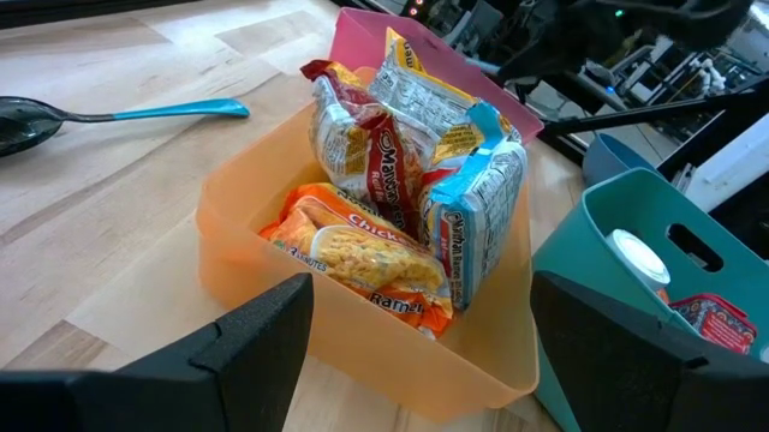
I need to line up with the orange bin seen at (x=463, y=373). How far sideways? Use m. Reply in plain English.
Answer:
The left-right offset of the orange bin seen at (x=463, y=373) with respect to the end effector is 0.025 m right.
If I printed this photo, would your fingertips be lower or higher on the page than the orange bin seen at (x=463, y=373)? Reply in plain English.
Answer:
The fingertips are higher in the photo.
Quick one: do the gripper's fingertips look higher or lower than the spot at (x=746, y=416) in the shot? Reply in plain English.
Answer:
In the shot, the gripper's fingertips appear higher than the spot at (x=746, y=416).
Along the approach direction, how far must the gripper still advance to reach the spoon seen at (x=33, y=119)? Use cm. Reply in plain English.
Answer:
Ignoring sideways offset, the spoon seen at (x=33, y=119) is ahead of the fingertips along the gripper's pointing direction by 12.6 cm.
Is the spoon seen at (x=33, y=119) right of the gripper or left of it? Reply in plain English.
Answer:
The lateral correction needed for the spoon seen at (x=33, y=119) is to the left.
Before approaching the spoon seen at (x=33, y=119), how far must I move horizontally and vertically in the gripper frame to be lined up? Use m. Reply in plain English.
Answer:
To line the gripper up with the spoon seen at (x=33, y=119) in its own frame, it should move 0.210 m left and 0.034 m up.
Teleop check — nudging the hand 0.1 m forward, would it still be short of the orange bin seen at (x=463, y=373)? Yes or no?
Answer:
no
